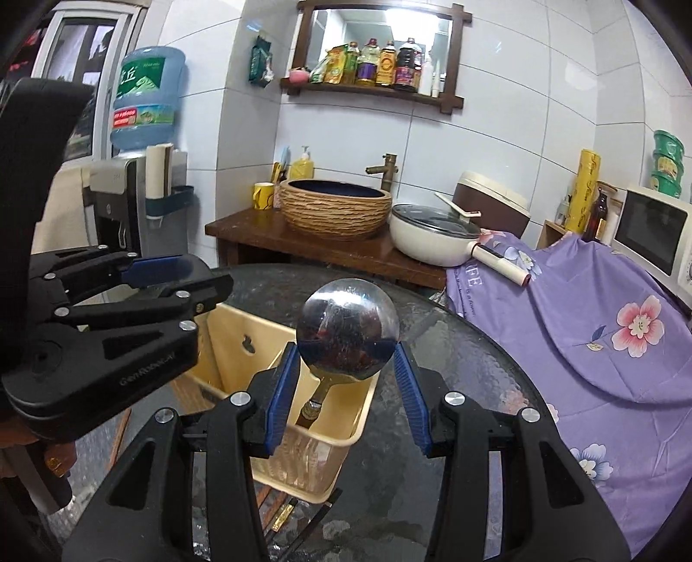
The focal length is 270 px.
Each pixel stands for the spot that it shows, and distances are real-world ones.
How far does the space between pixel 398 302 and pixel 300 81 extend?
38.22 inches

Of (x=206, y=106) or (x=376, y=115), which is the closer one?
(x=206, y=106)

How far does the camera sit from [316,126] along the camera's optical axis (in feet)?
3.373

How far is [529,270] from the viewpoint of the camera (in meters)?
0.582

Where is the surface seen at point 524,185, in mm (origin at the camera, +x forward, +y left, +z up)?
(905, -770, 401)

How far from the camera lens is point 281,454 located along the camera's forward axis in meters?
0.138

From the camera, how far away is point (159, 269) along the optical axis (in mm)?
140

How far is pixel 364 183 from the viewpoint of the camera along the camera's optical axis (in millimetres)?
1088

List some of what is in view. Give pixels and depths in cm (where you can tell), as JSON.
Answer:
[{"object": "beige plastic utensil basket", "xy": [259, 328], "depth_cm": 18.8}, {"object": "round dark glass table", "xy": [475, 346]}]

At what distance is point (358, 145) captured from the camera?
102.5 cm

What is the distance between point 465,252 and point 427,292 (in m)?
0.156

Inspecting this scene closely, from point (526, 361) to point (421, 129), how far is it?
92.2 cm

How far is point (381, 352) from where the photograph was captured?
0.375 ft

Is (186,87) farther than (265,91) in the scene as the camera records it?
No

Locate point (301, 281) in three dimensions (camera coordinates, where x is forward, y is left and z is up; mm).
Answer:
(565, 95, -6)

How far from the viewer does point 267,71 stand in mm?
734

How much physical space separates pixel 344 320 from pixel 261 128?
43.79 inches

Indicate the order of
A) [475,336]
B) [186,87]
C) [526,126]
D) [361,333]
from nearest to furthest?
1. [361,333]
2. [475,336]
3. [186,87]
4. [526,126]
